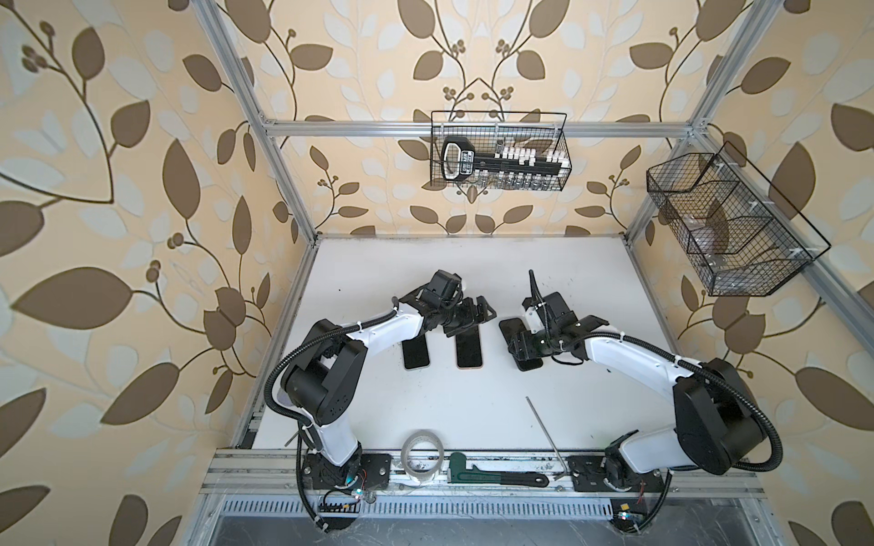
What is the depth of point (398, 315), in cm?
61.8
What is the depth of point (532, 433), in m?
0.809
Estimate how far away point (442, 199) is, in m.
1.135
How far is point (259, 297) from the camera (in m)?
0.952
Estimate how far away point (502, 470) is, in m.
0.760
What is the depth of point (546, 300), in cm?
70.4
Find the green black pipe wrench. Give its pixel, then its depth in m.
(457, 472), 0.740 m
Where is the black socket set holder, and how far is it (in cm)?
(511, 165), 83.8 cm
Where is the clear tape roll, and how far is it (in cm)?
(413, 437), 76.7 cm
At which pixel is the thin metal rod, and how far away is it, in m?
(566, 472), 0.755 m
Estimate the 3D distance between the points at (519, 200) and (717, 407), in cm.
81.1
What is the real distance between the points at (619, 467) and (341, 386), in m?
0.560
